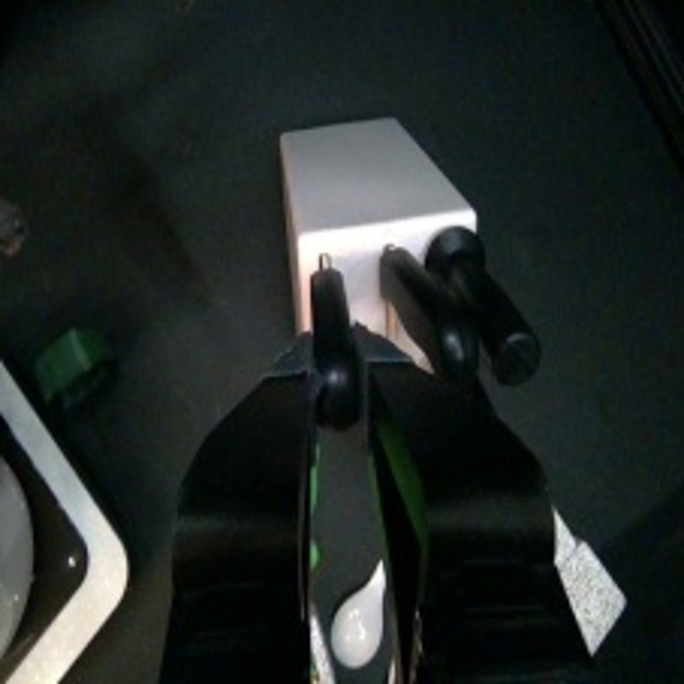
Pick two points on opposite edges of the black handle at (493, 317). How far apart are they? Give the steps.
Actual span ≈ 5.6 cm
Endpoints: (440, 234), (529, 374)
Span in the image = sqrt((529 - 440)^2 + (374 - 234)^2) = 166 px
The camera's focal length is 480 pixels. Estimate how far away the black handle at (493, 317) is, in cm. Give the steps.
Distance = focal length * actual span / span in the image = 480 * 5.6 / 166 = 16.2 cm
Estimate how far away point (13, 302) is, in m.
0.307
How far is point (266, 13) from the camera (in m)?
0.341
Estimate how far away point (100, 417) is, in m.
0.299
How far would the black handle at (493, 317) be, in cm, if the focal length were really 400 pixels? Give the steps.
Distance = focal length * actual span / span in the image = 400 * 5.6 / 166 = 13.5 cm
